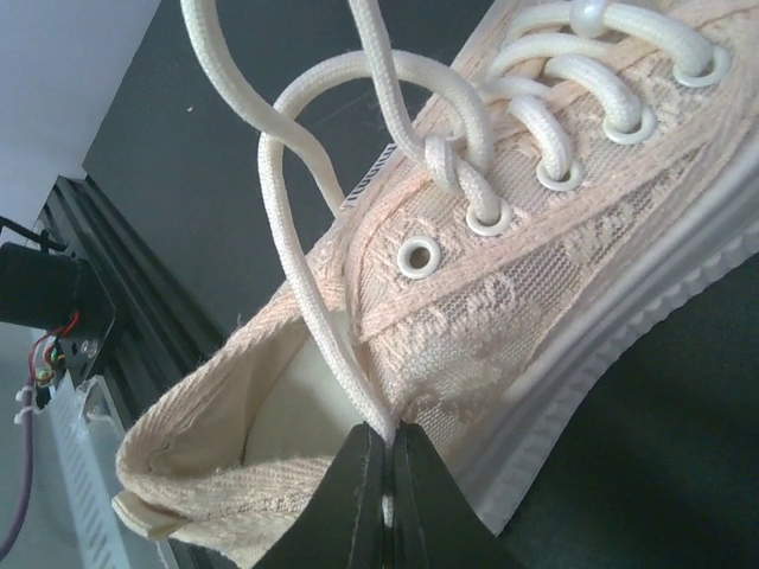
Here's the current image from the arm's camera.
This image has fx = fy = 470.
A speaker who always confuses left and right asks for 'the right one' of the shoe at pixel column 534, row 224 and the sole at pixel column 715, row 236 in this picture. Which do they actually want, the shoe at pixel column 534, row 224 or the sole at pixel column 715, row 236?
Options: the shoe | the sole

the shoe

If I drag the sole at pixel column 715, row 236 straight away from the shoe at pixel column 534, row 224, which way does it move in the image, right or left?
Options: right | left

right

